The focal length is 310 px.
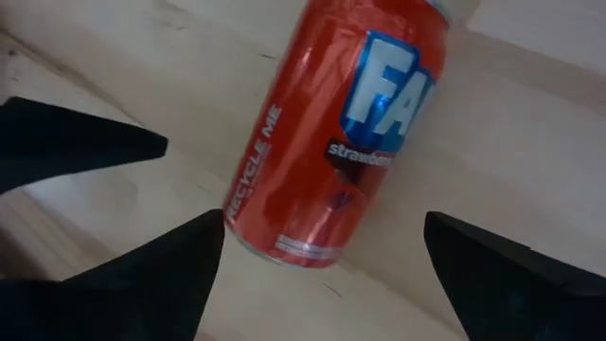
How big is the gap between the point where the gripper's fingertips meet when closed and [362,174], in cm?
3.0

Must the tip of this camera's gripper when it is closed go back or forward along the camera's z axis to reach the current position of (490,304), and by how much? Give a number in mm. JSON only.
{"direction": "back", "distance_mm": 32}

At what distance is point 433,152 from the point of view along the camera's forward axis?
159mm

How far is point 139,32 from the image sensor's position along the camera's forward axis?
235mm

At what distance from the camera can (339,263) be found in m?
0.183

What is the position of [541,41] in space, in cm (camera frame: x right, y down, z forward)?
(10.7, -6.0, 13.8)

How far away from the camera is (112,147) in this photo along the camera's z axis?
133mm

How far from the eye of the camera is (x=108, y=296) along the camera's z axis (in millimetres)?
48

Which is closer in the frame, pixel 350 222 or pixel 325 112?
pixel 325 112

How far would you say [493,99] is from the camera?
0.146 m

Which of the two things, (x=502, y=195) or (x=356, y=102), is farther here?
(x=502, y=195)

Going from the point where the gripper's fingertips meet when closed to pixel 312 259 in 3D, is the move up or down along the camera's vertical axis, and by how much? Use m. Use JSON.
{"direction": "down", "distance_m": 0.019}

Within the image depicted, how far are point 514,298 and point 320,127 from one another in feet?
0.264

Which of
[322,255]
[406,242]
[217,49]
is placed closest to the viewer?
[322,255]

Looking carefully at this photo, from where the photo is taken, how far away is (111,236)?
0.871ft

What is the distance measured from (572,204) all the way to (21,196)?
45.7 cm

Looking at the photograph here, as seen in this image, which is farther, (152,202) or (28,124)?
(152,202)

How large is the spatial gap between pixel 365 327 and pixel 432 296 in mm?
44

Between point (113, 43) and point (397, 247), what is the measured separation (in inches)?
10.51

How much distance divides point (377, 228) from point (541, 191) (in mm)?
79

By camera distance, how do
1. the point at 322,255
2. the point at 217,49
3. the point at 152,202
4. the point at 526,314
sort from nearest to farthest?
the point at 526,314 → the point at 322,255 → the point at 217,49 → the point at 152,202

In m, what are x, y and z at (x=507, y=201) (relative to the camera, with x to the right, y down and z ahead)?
(0.098, 0.013, 0.147)

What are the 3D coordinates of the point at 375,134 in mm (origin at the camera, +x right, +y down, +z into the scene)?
(28, -16, 121)

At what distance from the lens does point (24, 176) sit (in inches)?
4.89

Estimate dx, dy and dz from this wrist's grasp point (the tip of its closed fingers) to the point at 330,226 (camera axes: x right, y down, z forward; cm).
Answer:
(0.1, 0.4, 2.4)

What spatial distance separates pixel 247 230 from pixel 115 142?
71 millimetres

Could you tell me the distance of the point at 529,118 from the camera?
0.463ft
